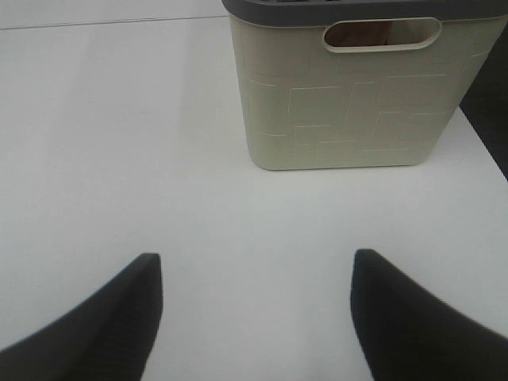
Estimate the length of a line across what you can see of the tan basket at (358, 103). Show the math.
Physical size: about 21.9 cm
Edge pixels: (239, 85), (470, 85)
Apparent size = 470 - 239 = 231 px
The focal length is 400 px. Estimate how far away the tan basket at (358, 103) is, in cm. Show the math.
Depth = focal length * physical size / apparent size = 400 * 21.9 / 231 = 37.9 cm
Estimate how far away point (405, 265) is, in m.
0.389
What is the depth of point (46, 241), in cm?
41.5
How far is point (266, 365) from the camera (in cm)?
33.3
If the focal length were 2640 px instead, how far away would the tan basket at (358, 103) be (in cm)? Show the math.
Depth = focal length * physical size / apparent size = 2640 * 21.9 / 231 = 250.3 cm
